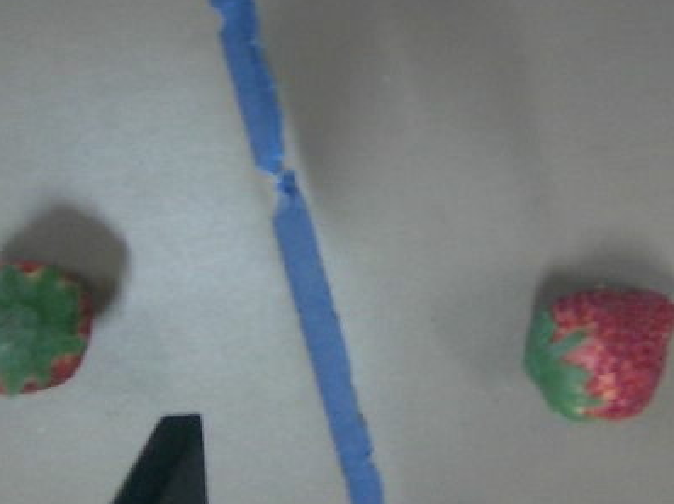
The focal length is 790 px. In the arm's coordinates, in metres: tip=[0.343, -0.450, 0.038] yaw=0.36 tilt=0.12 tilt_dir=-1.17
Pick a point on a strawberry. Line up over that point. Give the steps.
Strawberry: at (598, 347)
Where the gripper would land: (427, 330)
Offset right in the picture ≈ 0.037 m
Offset up in the picture ≈ 0.007 m (measured in the arm's xy plane; from this camera angle, the point appears below the landing spot)
Picture right, in the arm's axes = (cos(yaw), sin(yaw)) = (cos(0.36), sin(0.36)) = (0.936, 0.352)
Picture up, in the arm's axes = (-sin(yaw), cos(yaw)) = (-0.352, 0.936)
Move = offset right · picture right + offset up · picture up = 0.037 · (0.936, 0.352) + 0.007 · (-0.352, 0.936) = (0.032, 0.020) m
Target = tip + move = (0.343, -0.450) + (0.032, 0.020) = (0.375, -0.430) m
Distance to move = √(0.032² + 0.020²) = 0.038 m
Lined up before the move (within 0.02 m)? 0.038 ≥ 0.02, so no
